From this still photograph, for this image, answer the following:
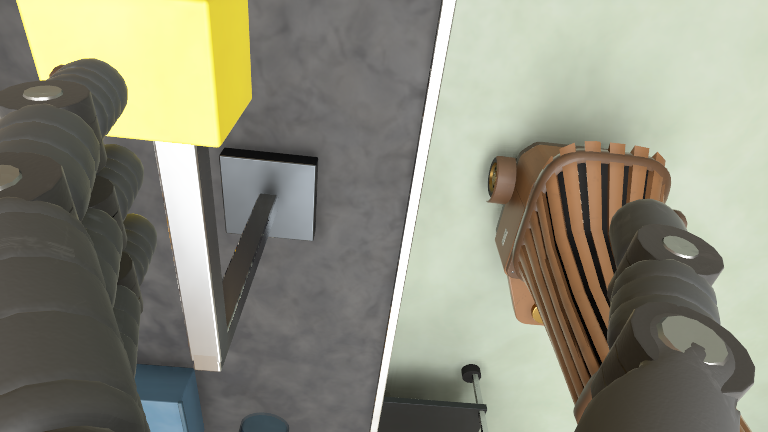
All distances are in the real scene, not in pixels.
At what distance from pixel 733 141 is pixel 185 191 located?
1.65 m

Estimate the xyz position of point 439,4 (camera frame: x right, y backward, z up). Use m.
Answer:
(0.049, -0.423, 0.188)

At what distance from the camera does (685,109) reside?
53.68 inches

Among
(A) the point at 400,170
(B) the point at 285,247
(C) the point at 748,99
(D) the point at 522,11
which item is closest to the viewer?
(A) the point at 400,170

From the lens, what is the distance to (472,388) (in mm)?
2085

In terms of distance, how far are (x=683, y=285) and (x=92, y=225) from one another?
12.5 centimetres

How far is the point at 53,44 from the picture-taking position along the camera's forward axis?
18.1 centimetres

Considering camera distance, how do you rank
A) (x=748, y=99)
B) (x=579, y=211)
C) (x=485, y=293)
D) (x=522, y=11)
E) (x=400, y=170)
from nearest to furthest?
(x=400, y=170) < (x=579, y=211) < (x=522, y=11) < (x=748, y=99) < (x=485, y=293)

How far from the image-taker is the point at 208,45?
18.1 cm

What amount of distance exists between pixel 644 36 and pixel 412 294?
1092 millimetres

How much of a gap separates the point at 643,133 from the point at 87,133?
1567 millimetres

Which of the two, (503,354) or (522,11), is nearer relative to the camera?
(522,11)

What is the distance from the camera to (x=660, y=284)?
0.10 meters

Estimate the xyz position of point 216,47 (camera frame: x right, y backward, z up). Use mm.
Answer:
(-66, -187, 66)

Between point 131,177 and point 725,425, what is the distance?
136 millimetres

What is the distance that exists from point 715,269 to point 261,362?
2.208 ft

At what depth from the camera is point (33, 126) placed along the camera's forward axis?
82 mm

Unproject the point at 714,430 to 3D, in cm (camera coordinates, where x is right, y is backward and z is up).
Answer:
(5.0, -7.2, -3.3)

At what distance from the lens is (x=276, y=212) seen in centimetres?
51.4

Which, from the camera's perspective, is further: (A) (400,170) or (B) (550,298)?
(B) (550,298)

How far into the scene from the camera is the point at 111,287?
9.4 centimetres

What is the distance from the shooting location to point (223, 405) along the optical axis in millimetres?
756

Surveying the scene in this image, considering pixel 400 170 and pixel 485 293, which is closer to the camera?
pixel 400 170
